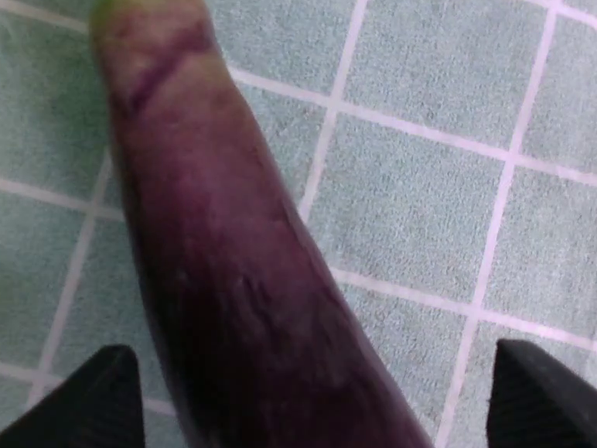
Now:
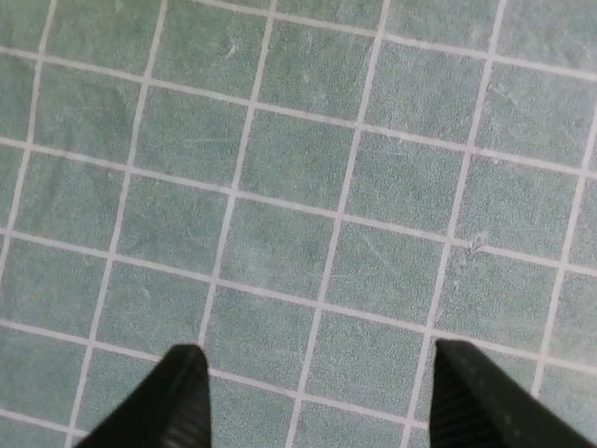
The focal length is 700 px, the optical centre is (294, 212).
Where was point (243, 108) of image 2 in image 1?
out of view
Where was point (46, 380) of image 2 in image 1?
out of view
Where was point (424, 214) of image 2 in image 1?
out of view
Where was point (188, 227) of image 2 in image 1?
out of view
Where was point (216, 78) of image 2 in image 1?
out of view
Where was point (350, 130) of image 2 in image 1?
out of view
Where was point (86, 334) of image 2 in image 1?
out of view
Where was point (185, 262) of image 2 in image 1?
out of view
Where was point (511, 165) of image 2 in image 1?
out of view
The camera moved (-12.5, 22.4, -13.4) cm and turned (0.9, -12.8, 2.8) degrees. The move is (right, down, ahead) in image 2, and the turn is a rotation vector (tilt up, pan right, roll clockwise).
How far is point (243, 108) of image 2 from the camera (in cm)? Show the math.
Same point in image 1: out of view, so can't triangulate
Depth by eye ≈ 31.4 cm
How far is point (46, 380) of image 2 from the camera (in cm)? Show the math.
Same point in image 1: out of view, so can't triangulate
Depth by eye ≈ 32.3 cm
